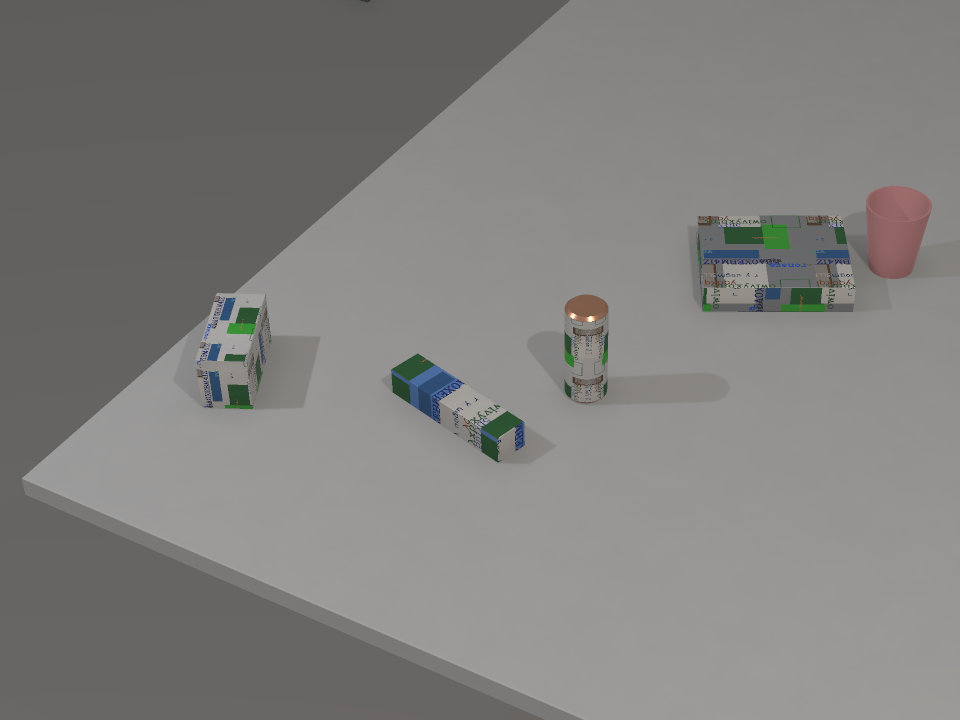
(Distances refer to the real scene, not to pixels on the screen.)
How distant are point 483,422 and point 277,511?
0.874ft

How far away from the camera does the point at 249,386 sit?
2322 mm

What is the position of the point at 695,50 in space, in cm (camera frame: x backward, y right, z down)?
(-302.0, 34.5, -49.5)

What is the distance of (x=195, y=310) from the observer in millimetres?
3690

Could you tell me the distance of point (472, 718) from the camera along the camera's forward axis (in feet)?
9.38

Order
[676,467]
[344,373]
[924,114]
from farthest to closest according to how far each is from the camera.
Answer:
1. [924,114]
2. [344,373]
3. [676,467]

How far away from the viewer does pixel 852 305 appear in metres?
2.46

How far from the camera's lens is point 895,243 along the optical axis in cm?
247.7

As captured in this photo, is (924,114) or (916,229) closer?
(916,229)

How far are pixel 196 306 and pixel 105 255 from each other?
27.5 centimetres

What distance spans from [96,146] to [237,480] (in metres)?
2.11

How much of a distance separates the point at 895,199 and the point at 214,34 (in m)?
2.44

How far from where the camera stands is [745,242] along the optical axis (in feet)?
8.29

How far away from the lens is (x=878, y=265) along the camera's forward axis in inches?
99.07

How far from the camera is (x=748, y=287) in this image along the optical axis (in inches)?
96.44

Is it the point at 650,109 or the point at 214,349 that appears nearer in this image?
the point at 214,349

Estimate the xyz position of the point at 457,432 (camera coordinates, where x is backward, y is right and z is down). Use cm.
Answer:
(-229.1, -2.7, 8.8)
